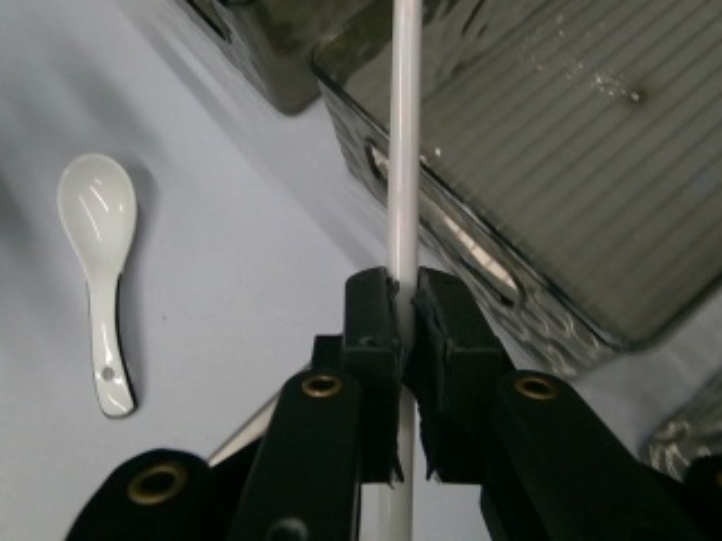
Q1. Tell me how far into the scene pixel <199, 503> sits, measured from the camera. Answer in m.
A1. I'd estimate 0.053m.

Q2. From the camera, how far is pixel <569, 420> in m?
A2. The camera is 0.063m from pixel <569, 420>.

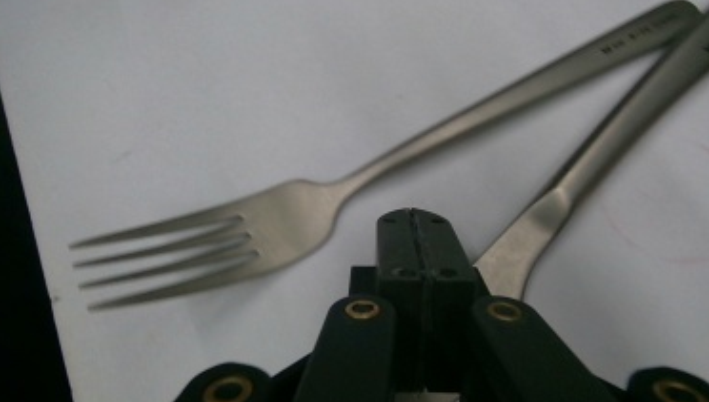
Q3. Tell me how far into the scene pixel <275, 44> sits, measured from the camera. Answer in m.
A3. I'd estimate 0.144m.

Q4. From the camera, how far is pixel <669, 126> in m?
A4. The camera is 0.119m from pixel <669, 126>.

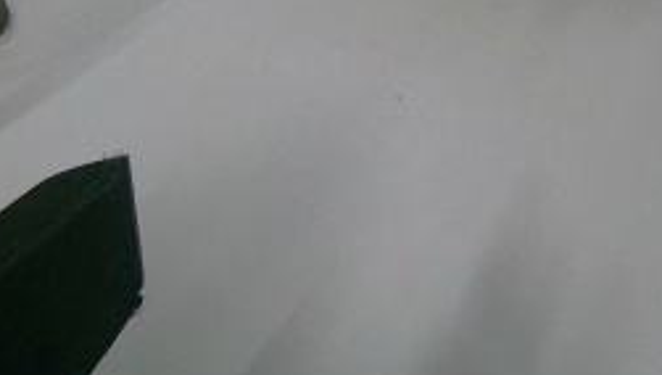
Q5. Tell me how far into the scene pixel <544, 238> sits, measured from the camera. Answer in m.
A5. I'd estimate 0.159m.

Q6. From the camera, how far is pixel <338, 328> in m?
A6. The camera is 0.142m from pixel <338, 328>.

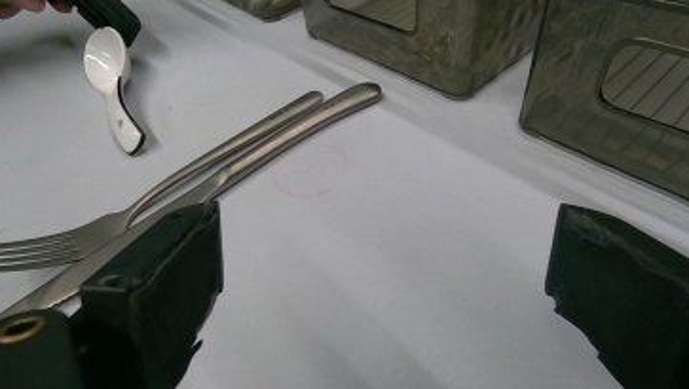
Q7. Tell me how far into the scene pixel <479, 300> sits, measured from the camera. Answer in m.
A7. I'd estimate 0.154m.

Q8. From the camera, how far is pixel <502, 50> in m?
A8. The camera is 0.239m from pixel <502, 50>.

